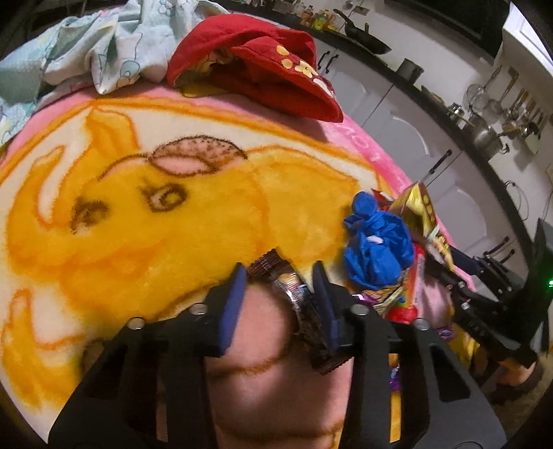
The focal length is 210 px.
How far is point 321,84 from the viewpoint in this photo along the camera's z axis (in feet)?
0.675

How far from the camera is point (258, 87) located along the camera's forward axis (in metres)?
0.239

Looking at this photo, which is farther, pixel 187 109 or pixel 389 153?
pixel 389 153

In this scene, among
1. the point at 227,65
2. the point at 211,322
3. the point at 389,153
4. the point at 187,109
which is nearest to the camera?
the point at 211,322

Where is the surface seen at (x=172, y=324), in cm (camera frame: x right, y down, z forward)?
(-3.7, 3.7, 6.3)

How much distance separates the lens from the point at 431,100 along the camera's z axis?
0.545 meters

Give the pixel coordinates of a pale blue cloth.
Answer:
(97, 45)

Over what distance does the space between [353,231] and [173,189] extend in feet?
0.456

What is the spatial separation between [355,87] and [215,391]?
1.087 m

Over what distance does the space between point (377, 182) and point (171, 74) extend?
0.302 m

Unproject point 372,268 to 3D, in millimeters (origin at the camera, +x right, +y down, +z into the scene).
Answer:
(65, 34, 132)

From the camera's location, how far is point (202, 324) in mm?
65

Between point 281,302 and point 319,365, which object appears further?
point 281,302

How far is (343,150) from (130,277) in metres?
0.279

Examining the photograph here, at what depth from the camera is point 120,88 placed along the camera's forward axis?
0.170m

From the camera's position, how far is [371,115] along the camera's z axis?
789 mm

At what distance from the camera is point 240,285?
0.098m

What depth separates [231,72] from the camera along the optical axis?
9.17 inches

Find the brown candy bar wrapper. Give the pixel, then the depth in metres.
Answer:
[294, 294], 0.109 metres
